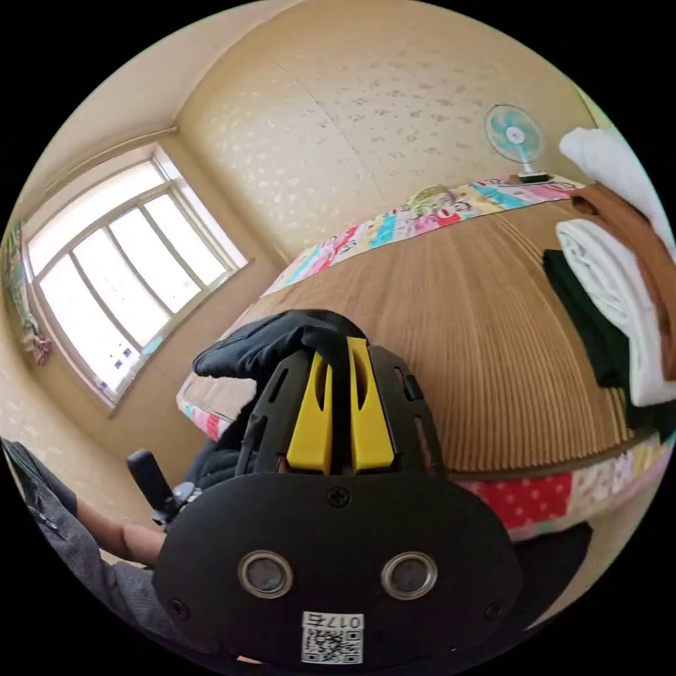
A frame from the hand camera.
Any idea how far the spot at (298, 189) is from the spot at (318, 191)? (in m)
0.189 metres.
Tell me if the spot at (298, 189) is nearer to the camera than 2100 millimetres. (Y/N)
Y.
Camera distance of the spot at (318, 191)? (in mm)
1303 millimetres.
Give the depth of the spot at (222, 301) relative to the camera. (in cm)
161.4 centimetres.
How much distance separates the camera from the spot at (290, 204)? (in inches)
57.3 inches.
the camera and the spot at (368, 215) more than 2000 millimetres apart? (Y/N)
N.
